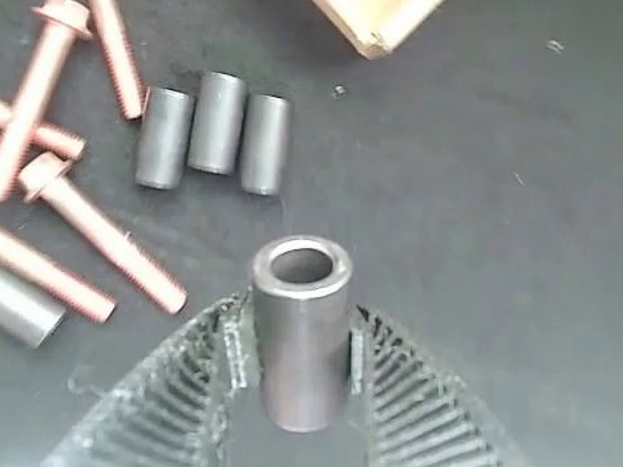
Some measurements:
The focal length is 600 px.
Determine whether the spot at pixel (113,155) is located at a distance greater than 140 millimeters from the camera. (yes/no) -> Yes
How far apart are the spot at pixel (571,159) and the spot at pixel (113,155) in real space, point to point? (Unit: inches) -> 7.1 inches
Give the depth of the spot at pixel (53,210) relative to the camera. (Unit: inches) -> 9.1 inches
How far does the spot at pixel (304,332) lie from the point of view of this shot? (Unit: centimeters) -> 11.4 centimeters
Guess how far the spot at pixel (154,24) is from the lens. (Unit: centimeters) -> 22.1 centimeters
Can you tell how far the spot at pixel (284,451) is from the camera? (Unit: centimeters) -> 26.2 centimeters
